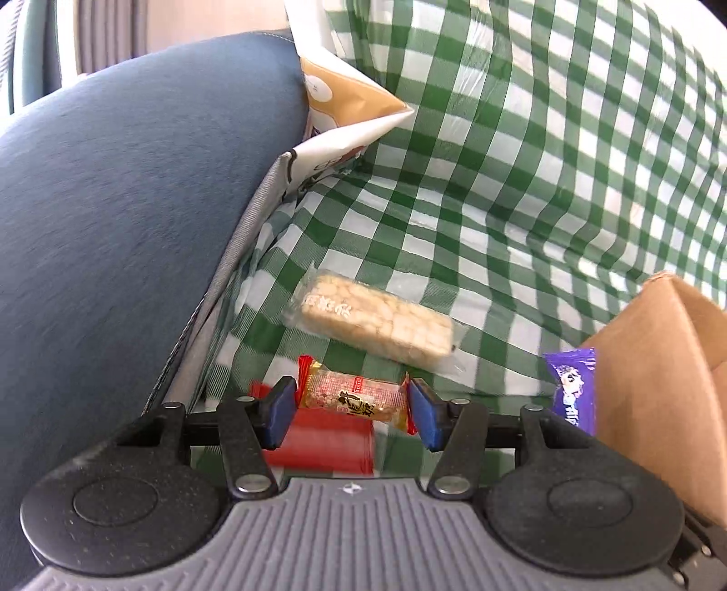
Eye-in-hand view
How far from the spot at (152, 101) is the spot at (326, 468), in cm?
23.3 centimetres

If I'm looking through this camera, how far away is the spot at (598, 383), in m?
0.236 metres

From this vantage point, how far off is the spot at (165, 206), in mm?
137 millimetres

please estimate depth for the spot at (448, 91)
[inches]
11.5 inches

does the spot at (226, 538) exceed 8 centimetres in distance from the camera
No

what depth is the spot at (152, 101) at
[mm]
136 millimetres

